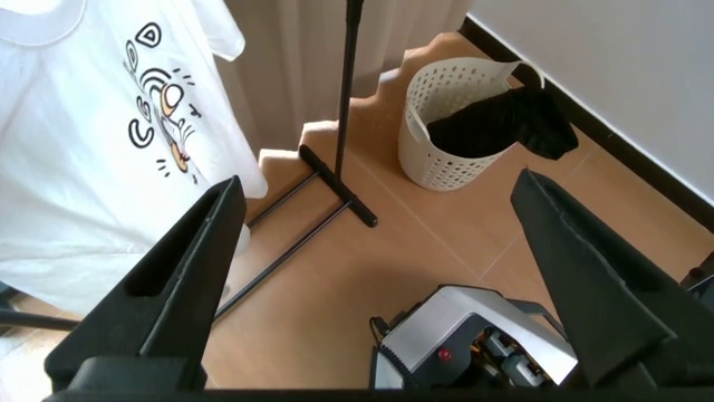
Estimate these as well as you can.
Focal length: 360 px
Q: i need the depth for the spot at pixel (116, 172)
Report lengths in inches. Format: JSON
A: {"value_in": 15.0}
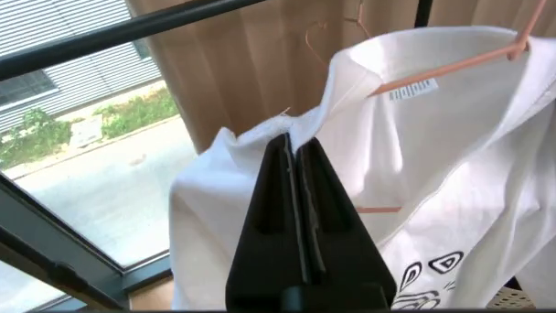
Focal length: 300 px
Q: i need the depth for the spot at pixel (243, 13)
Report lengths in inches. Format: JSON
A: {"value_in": 21.8}
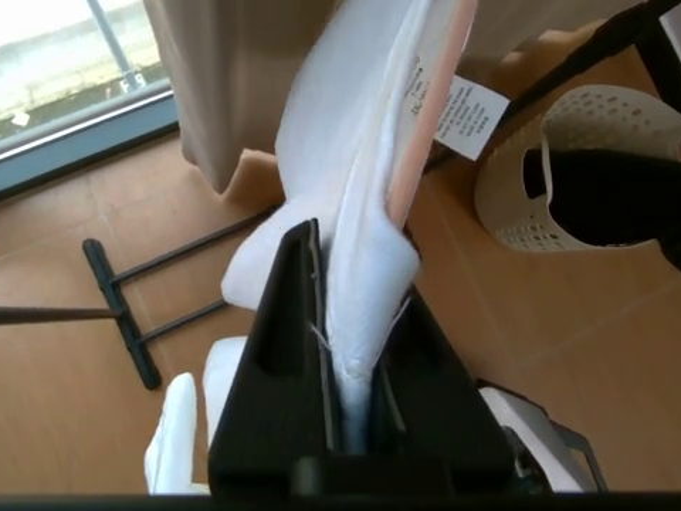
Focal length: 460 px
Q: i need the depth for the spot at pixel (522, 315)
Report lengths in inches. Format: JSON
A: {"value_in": 52.6}
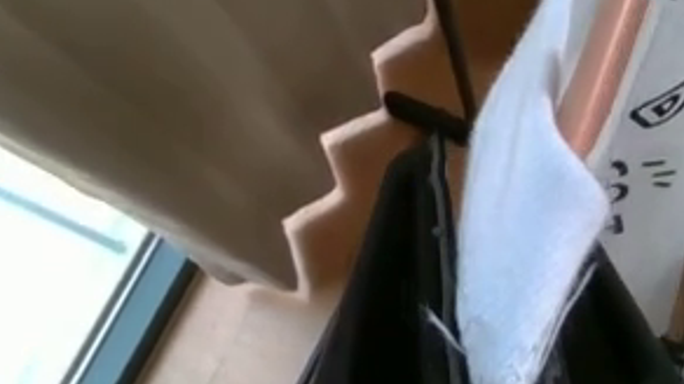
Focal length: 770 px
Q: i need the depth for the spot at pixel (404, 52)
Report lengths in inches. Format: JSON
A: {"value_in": 60.3}
